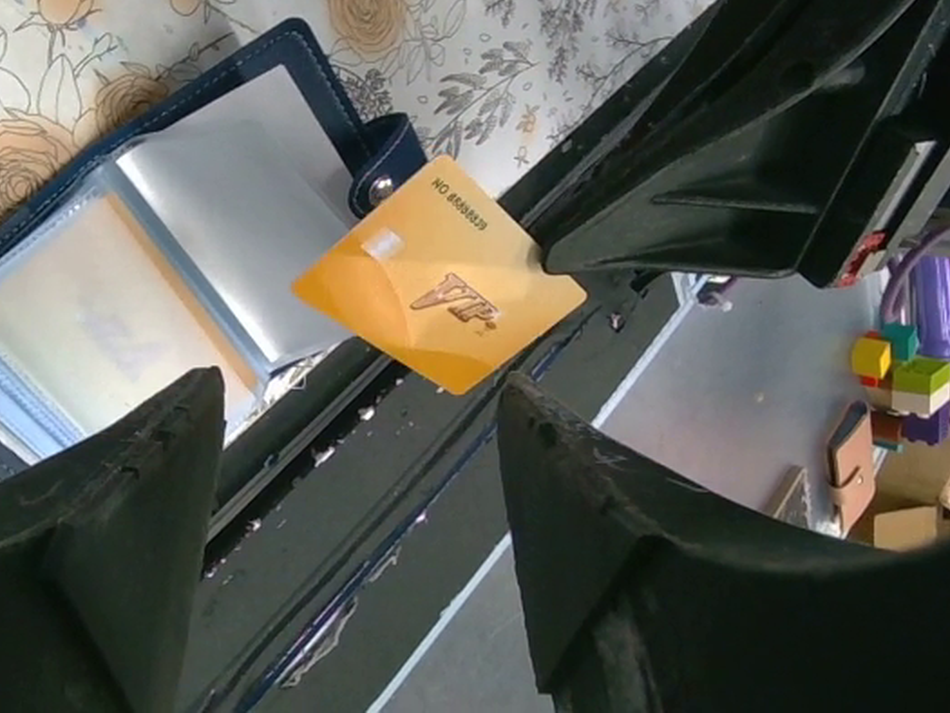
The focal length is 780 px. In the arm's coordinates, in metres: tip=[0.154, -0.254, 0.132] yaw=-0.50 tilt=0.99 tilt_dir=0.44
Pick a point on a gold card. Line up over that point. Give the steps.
Gold card: at (435, 283)
Spot straight below the gripper: (114, 312)
Gap right in the image ~ 0.061 m
Gap up in the image ~ 0.011 m
Image right, in the arm's axes = (cos(yaw), sin(yaw)) = (cos(-0.50), sin(-0.50)) = (0.878, -0.479)
Image up, in the arm's axes = (-sin(yaw), cos(yaw)) = (0.479, 0.878)
Move = gap right * image right + gap up * image up = 0.061 * (0.878, -0.479) + 0.011 * (0.479, 0.878) = (0.059, -0.020) m
New position = tip + move = (0.154, -0.254) + (0.059, -0.020) = (0.213, -0.274) m
Distance to move = sqrt(0.059**2 + (-0.020)**2) = 0.062 m
Already lined up (within 0.02 m)? 0.062 >= 0.02, so no
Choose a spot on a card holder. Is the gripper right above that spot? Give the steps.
Card holder: at (377, 147)
Spot straight below the gripper: (114, 312)
Gap right in the image ~ 0.076 m
Gap up in the image ~ 0.049 m
Image right, in the arm's axes = (cos(yaw), sin(yaw)) = (cos(-0.50), sin(-0.50)) = (0.878, -0.479)
Image up, in the arm's axes = (-sin(yaw), cos(yaw)) = (0.479, 0.878)
Move = gap right * image right + gap up * image up = 0.076 * (0.878, -0.479) + 0.049 * (0.479, 0.878) = (0.090, 0.007) m
New position = tip + move = (0.154, -0.254) + (0.090, 0.007) = (0.244, -0.247) m
Distance to move = sqrt(0.090**2 + 0.007**2) = 0.090 m
Lined up (within 0.02 m)? 0.090 >= 0.02, so no
